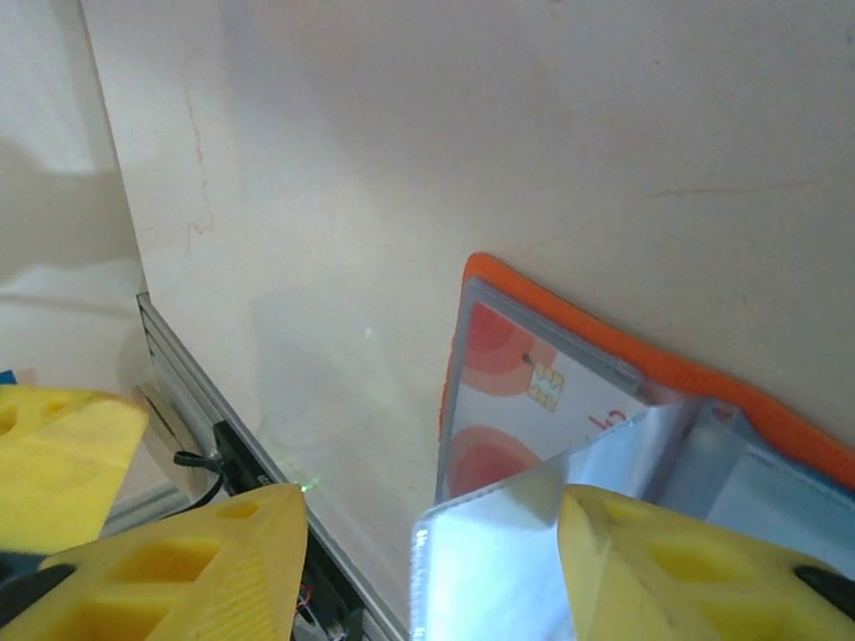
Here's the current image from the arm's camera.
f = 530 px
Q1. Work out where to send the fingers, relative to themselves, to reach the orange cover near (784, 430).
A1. Right 0.064 metres, then up 0.012 metres, then forward 0.007 metres.

